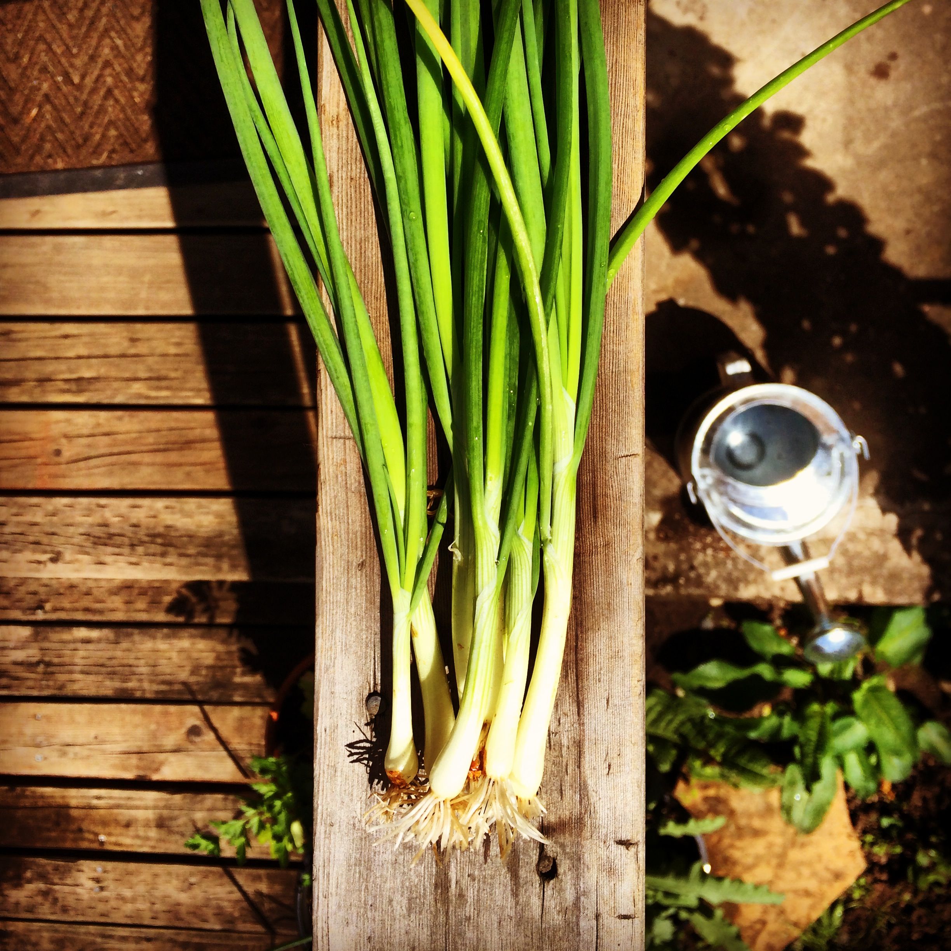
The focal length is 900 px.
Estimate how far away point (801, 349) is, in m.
1.219
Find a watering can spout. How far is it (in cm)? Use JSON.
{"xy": [824, 623], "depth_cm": 107.5}
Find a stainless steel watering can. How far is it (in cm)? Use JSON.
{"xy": [776, 484], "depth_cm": 104.1}
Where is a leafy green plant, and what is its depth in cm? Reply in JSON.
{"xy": [267, 813], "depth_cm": 102.3}
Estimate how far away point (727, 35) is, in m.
1.204
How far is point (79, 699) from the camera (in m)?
1.198
